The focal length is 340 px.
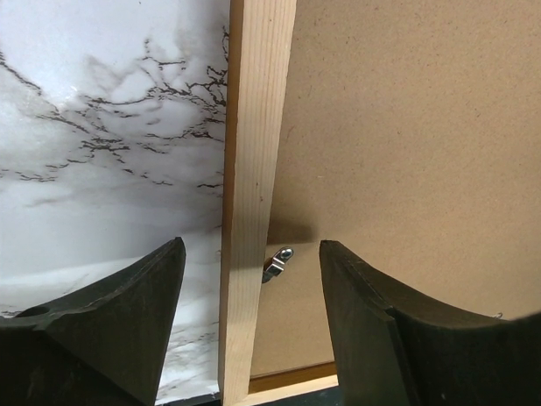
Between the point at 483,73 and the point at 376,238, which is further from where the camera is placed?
the point at 376,238

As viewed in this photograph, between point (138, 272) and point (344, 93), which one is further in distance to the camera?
point (344, 93)

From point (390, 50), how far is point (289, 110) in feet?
0.14

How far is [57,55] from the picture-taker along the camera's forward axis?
10.2 cm

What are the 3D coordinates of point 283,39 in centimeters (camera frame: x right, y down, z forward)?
(0.4, -4.7, 9.9)

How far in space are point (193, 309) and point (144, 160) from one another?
3.49 inches

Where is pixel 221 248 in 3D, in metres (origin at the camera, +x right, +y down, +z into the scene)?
(-0.022, 0.021, 0.158)

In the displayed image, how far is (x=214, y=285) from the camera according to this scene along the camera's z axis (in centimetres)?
17.3

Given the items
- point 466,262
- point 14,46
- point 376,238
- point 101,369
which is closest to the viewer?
point 101,369

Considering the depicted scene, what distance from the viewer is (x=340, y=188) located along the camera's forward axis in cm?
15.6

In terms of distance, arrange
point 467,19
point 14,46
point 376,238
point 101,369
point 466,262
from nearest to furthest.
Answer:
1. point 101,369
2. point 14,46
3. point 467,19
4. point 376,238
5. point 466,262

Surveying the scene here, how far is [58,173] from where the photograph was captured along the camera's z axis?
0.12 meters

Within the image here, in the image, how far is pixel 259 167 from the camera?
0.389 ft

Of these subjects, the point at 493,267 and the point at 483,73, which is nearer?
the point at 483,73

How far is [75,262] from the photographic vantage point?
144 millimetres

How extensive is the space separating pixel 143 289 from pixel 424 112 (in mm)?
130

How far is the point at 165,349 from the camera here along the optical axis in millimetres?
121

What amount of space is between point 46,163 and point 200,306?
3.95 inches

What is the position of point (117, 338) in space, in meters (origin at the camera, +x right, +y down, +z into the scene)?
(-0.036, 0.032, 0.080)

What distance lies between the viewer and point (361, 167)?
0.15 metres

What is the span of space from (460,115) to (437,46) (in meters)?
0.04

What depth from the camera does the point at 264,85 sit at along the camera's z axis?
10.4 centimetres

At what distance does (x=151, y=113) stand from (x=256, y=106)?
0.04 m
